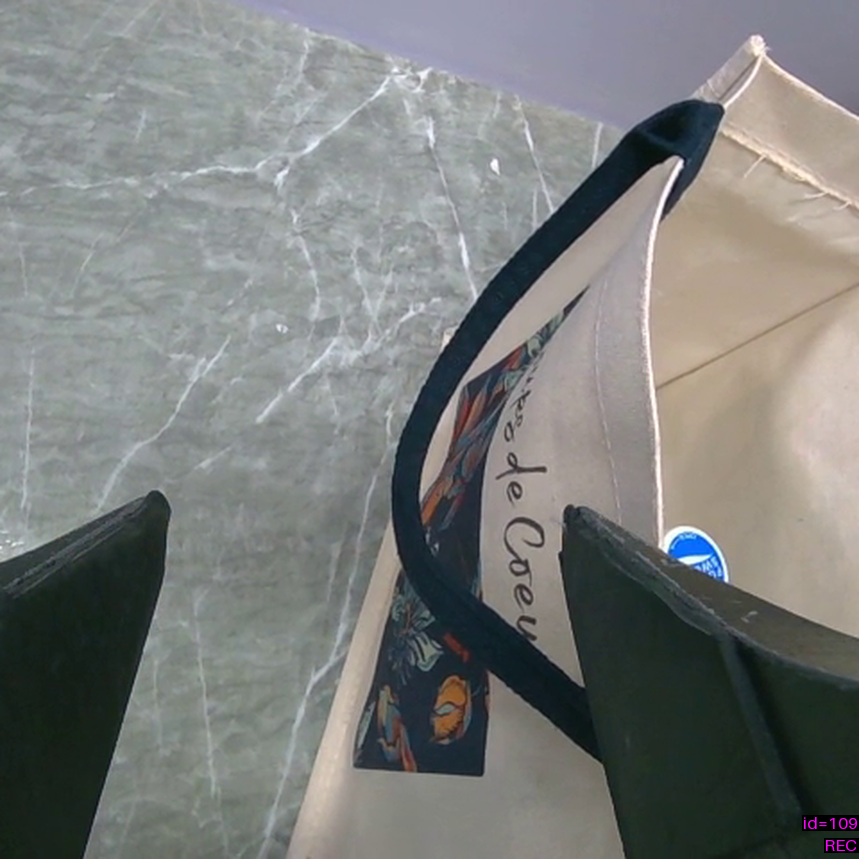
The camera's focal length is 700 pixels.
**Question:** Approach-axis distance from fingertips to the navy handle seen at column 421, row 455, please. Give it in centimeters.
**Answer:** About 9.3 cm.

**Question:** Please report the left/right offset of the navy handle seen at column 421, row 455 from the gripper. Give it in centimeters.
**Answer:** Right: 1.8 cm.

